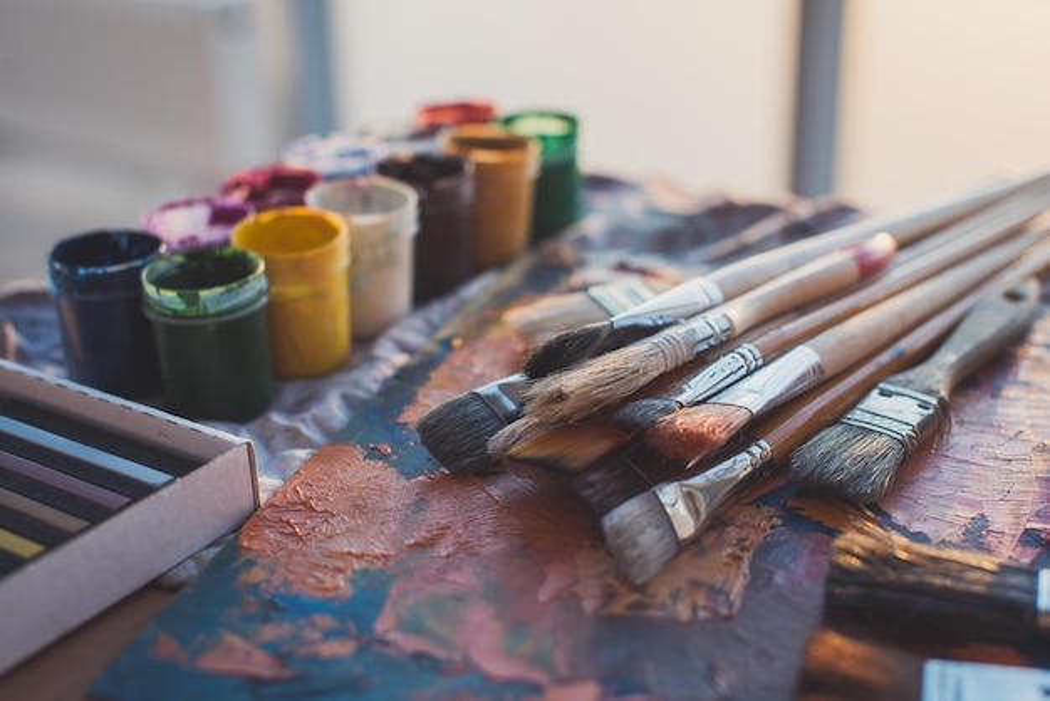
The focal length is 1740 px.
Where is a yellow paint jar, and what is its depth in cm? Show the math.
Location: (302, 287)
Edges: (289, 207), (317, 374)
Apparent size = sqrt((317 - 289)^2 + (374 - 207)^2) = 169 px
True size: about 5.5 cm
Depth = focal length * true size / apparent size = 1740 * 5.5 / 169 = 56.6 cm
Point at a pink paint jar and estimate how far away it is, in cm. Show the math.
Location: (195, 222)
Edges: (145, 228), (250, 213)
Apparent size = sqrt((250 - 145)^2 + (228 - 213)^2) = 106 px
True size: about 3.6 cm
Depth = focal length * true size / apparent size = 1740 * 3.6 / 106 = 59.1 cm
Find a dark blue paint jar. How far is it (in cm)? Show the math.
Location: (106, 309)
Edges: (94, 232), (119, 394)
Apparent size = sqrt((119 - 94)^2 + (394 - 232)^2) = 164 px
True size: about 5.1 cm
Depth = focal length * true size / apparent size = 1740 * 5.1 / 164 = 54.1 cm
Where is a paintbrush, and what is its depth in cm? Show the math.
Location: (745, 280)
Edges: (524, 366), (1042, 175)
Apparent size = sqrt((1042 - 524)^2 + (366 - 175)^2) = 552 px
True size: about 17.1 cm
Depth = focal length * true size / apparent size = 1740 * 17.1 / 552 = 53.9 cm
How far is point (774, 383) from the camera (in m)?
0.501
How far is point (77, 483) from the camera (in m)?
0.465
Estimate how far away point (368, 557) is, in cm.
46.5
